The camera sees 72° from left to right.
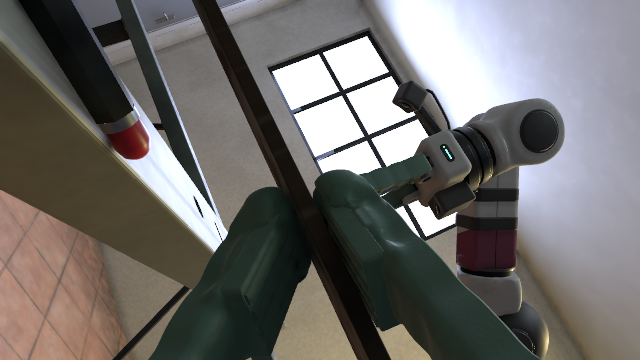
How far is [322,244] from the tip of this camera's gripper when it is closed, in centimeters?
2.2

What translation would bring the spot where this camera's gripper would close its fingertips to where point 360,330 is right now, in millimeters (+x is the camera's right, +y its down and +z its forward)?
(12, 24, -29)

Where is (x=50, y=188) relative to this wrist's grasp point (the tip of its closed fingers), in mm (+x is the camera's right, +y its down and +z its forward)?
(-92, -9, 20)

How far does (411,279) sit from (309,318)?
9.616ft

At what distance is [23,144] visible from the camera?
0.426ft

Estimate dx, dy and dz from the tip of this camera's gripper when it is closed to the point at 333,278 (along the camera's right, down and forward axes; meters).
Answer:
(0.006, 0.013, -0.025)

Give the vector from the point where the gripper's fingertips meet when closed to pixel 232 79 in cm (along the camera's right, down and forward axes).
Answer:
(-2.7, -4.6, 1.7)

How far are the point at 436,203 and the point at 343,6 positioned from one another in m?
3.710

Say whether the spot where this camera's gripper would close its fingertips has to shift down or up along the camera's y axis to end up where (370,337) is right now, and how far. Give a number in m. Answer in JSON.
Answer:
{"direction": "down", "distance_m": 0.026}

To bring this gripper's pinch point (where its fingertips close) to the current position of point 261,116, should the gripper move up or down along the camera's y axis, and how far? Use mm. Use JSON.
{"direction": "up", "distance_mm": 30}

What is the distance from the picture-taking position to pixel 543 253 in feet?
9.166

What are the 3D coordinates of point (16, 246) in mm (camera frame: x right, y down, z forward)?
(-1388, 304, 2031)

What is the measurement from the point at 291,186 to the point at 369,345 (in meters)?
0.045

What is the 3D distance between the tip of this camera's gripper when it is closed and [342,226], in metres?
0.029

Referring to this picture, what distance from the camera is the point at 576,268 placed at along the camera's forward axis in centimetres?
254.7

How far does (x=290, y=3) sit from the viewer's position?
150.36 inches

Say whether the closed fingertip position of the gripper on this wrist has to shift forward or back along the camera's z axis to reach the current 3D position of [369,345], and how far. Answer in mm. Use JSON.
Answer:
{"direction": "back", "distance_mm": 31}

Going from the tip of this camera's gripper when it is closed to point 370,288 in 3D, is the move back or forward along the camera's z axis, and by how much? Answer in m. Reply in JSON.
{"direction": "back", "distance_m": 0.038}

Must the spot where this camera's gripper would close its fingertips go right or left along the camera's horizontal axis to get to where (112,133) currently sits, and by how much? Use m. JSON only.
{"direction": "left", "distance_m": 0.065}

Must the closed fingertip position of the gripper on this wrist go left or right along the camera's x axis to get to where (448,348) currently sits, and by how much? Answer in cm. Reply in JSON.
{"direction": "right", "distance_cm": 2.4}
